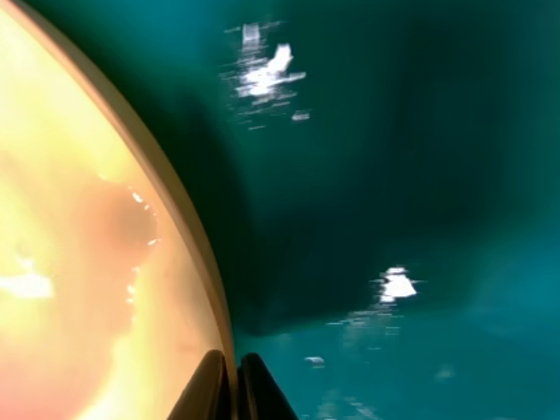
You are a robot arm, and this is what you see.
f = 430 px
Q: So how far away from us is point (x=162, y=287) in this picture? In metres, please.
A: 0.10
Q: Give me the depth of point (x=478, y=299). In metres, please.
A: 0.09
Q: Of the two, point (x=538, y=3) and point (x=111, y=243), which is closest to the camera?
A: point (x=538, y=3)
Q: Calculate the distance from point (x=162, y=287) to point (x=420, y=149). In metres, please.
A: 0.07
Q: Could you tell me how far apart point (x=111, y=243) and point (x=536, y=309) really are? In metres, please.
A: 0.09
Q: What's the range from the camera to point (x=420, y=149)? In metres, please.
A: 0.08
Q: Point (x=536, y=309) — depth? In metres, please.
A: 0.09
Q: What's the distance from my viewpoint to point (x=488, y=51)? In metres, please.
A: 0.08
